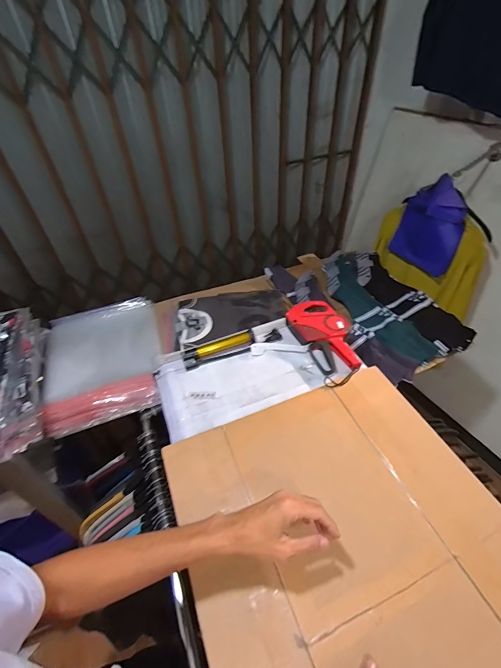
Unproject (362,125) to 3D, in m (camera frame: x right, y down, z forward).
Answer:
(0.593, -1.104, 1.751)

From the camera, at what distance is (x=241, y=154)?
174.7 centimetres

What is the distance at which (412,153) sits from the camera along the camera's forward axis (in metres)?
1.552

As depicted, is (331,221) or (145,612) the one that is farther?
(331,221)

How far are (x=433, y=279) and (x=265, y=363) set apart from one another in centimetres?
93.4

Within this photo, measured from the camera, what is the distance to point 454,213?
1183 mm

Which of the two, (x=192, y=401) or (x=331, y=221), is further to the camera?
(x=331, y=221)

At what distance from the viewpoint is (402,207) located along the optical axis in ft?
4.603

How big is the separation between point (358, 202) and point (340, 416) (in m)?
1.637

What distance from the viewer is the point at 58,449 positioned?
86.6 cm

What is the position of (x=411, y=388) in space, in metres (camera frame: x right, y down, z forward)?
(0.868, 0.297, 1.783)

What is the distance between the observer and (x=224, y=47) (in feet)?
4.581

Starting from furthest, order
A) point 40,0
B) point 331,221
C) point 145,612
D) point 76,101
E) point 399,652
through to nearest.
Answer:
point 331,221, point 76,101, point 40,0, point 145,612, point 399,652

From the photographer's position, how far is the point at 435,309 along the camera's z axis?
103.5 cm

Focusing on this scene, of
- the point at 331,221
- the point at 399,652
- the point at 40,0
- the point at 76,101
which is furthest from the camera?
the point at 331,221

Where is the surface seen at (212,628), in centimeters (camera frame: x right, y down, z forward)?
(-5.4, 41.4, 46.5)

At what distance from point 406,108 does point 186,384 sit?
1.700 meters

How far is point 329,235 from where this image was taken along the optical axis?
2.207 m

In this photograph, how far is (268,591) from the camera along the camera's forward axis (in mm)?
486

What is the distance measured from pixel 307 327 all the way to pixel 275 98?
1.375 m

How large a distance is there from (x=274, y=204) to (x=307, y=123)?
16.99 inches

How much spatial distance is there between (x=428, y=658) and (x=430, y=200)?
1.235 meters
